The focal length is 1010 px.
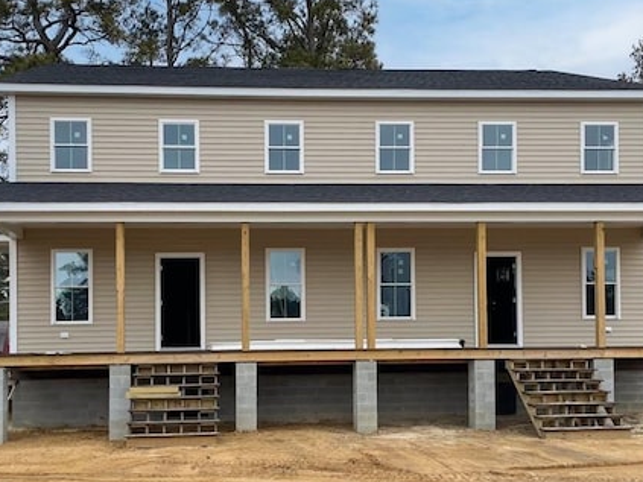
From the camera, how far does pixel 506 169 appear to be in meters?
20.6

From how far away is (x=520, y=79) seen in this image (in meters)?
21.1

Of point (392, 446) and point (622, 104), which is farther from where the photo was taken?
point (622, 104)

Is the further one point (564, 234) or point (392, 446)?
point (564, 234)

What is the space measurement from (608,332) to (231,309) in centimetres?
754

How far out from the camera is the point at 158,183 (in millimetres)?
19874

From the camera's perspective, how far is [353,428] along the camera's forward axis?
18.1 metres

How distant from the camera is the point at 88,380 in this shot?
19172mm

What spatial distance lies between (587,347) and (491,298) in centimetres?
238

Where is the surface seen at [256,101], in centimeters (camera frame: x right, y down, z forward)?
(-131, -280, 2024)

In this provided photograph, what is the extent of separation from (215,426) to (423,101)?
7928mm

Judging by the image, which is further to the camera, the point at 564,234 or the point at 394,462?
the point at 564,234

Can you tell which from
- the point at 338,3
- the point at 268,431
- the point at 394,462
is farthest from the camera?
the point at 338,3

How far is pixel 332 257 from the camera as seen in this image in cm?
1991

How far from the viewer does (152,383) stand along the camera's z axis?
17334mm

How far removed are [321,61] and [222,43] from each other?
3850 mm

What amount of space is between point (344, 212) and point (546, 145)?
17.5 feet

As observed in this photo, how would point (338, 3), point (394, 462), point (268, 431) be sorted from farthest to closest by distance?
1. point (338, 3)
2. point (268, 431)
3. point (394, 462)

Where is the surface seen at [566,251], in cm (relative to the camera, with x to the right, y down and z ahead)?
(491, 21, 2026)

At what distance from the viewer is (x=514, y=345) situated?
20.2m

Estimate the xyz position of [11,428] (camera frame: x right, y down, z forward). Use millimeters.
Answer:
(-5692, 3428, 18901)

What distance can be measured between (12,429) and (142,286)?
3459 millimetres

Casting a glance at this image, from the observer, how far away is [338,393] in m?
19.6
